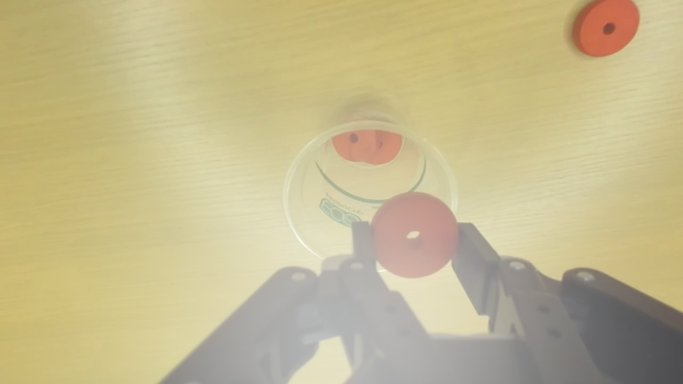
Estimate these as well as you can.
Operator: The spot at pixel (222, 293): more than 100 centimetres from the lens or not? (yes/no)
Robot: No.
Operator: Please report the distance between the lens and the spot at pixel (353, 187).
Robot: 33 centimetres.
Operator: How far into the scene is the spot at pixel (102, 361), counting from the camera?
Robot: 47 centimetres.
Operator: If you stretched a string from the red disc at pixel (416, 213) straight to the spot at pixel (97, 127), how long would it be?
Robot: 28 centimetres.
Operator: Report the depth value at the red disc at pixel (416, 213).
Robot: 16 centimetres.
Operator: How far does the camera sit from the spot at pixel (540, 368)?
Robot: 8 centimetres.
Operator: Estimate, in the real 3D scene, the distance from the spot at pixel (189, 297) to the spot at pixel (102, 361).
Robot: 17 centimetres.
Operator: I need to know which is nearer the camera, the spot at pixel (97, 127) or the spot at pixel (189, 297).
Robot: The spot at pixel (97, 127).
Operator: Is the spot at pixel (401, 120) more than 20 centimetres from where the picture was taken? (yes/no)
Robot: Yes.
